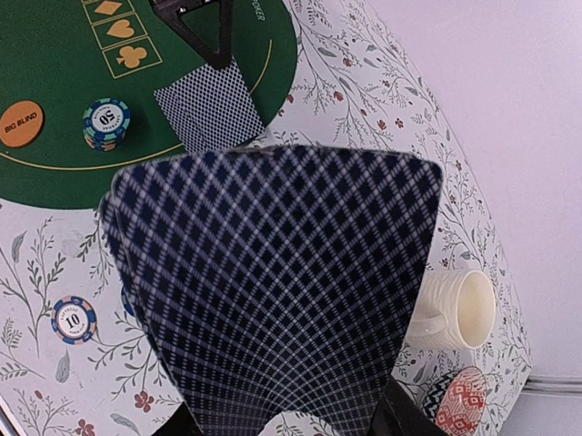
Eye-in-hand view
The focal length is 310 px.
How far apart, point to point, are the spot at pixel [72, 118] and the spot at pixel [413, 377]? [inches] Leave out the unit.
18.6

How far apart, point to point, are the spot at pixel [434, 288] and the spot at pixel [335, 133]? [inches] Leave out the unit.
8.4

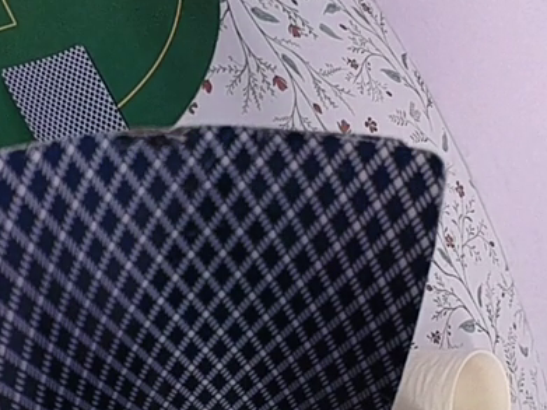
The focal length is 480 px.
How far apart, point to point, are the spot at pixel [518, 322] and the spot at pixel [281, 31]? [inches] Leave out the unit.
17.0

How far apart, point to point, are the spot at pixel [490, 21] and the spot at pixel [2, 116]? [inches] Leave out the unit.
18.8

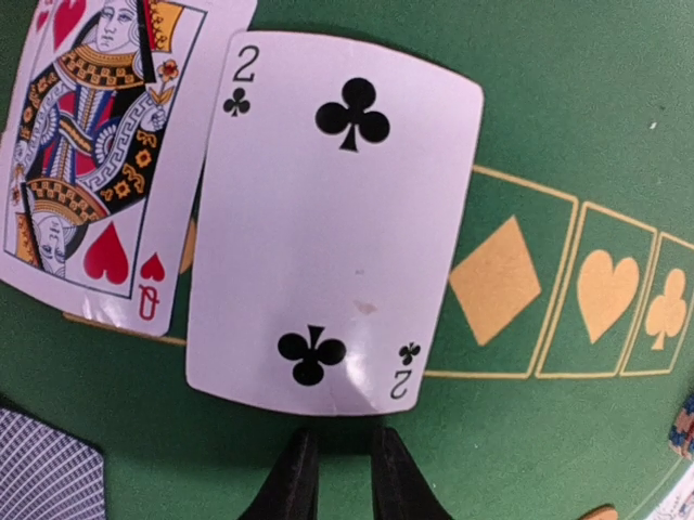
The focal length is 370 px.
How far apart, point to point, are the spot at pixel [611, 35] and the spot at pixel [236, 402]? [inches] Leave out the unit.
6.1

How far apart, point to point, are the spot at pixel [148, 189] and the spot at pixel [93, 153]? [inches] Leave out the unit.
0.6

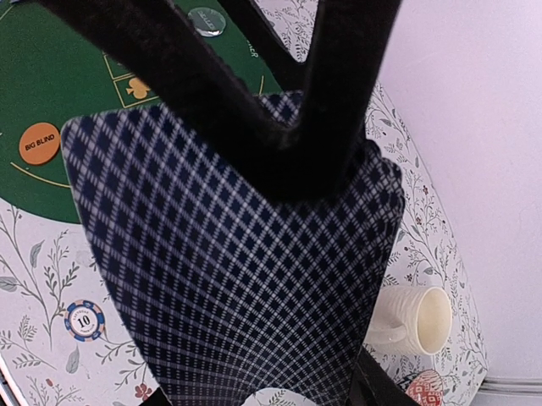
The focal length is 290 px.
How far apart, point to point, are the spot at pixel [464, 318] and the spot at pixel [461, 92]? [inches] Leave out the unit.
17.3

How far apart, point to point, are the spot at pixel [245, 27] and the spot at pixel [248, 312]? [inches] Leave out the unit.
3.8

